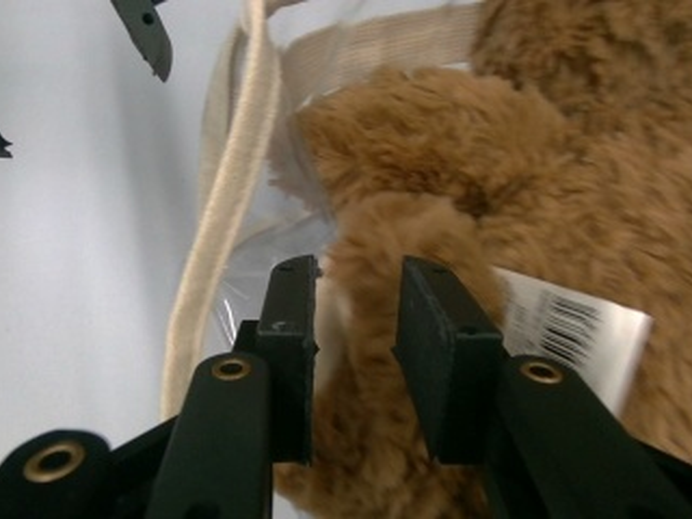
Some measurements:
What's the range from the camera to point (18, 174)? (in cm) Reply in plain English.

The distance between the lens and point (18, 174) is 28.7 cm.

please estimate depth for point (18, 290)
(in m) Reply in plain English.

From the viewpoint of this photo, point (18, 290) is 0.263 m away.

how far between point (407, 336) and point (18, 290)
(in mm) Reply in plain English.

The distance separating point (407, 336) and point (18, 290) is roughly 269 mm.

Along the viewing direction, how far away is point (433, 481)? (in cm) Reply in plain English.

Relative to the camera, point (433, 481) sits at a depth of 8.9 cm.

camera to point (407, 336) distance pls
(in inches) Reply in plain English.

The distance from the camera to point (407, 336) is 3.5 in.

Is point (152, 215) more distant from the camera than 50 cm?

no

